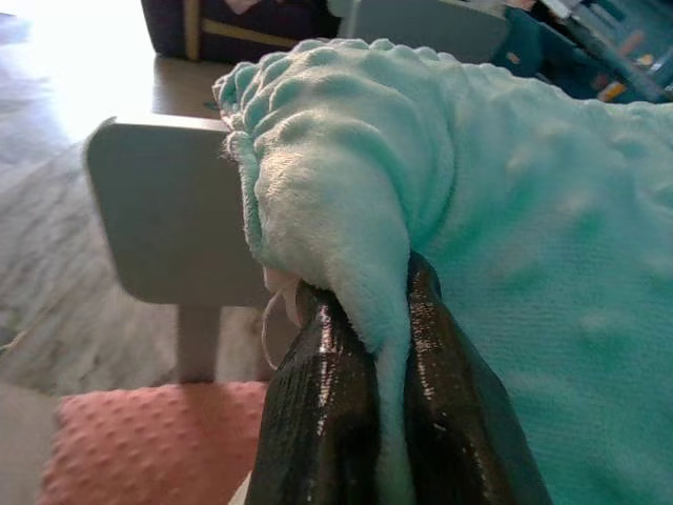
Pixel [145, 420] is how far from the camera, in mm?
424
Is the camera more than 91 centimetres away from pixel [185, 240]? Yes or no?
no
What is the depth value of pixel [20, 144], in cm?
112.9
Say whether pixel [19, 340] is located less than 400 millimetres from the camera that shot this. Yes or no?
no
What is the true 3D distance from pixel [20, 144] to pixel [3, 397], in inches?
28.0
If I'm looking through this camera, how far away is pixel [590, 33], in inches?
34.2
